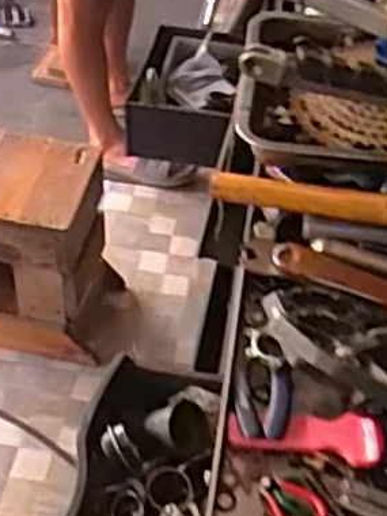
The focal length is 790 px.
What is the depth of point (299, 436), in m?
0.607
